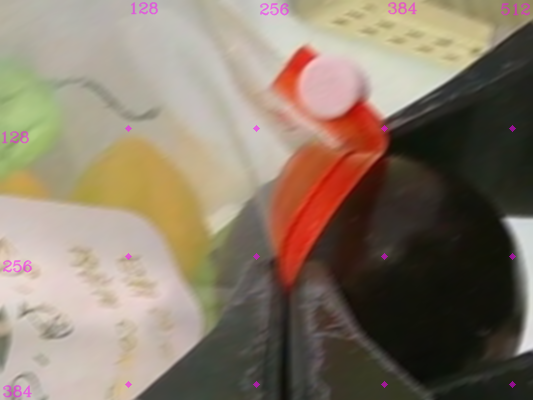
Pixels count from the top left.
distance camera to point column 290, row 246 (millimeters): 142
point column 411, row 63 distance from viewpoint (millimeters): 422
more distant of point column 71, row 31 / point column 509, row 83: point column 71, row 31
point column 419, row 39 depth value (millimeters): 375
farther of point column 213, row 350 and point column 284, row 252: point column 284, row 252
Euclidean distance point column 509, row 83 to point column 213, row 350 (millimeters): 104
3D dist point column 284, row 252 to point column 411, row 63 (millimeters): 298
